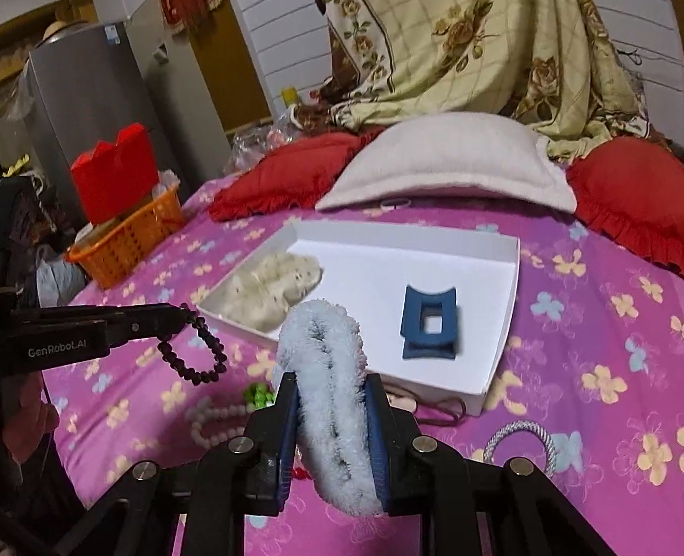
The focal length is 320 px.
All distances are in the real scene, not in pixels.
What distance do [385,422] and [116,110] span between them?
1675 mm

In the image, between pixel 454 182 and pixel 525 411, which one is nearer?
pixel 525 411

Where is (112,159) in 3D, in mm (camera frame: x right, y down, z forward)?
(-473, -263, 513)

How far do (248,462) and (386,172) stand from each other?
49.2 cm

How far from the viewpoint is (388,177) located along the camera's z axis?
49.6 cm

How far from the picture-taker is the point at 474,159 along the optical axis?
423 millimetres

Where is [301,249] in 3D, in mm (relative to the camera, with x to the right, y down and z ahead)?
(-60, -42, 479)

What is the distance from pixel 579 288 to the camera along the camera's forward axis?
0.276 meters

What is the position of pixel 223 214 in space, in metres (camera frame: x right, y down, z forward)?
(-0.275, -0.154, 0.707)

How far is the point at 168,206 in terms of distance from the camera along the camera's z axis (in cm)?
66.0

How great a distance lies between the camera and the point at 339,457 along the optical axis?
0.087 meters

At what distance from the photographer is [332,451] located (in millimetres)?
88

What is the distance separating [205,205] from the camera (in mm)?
808

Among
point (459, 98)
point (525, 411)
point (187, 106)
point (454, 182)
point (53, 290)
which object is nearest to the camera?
point (525, 411)

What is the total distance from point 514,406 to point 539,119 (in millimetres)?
939

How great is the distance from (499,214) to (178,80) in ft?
5.947

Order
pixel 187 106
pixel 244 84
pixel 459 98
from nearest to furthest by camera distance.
pixel 459 98 → pixel 244 84 → pixel 187 106

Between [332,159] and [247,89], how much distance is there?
102.3cm

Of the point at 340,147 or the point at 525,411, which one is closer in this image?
the point at 525,411

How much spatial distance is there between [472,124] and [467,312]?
360 mm

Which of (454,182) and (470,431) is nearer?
(470,431)

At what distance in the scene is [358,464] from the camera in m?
0.085

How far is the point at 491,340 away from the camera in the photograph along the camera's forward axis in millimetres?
261
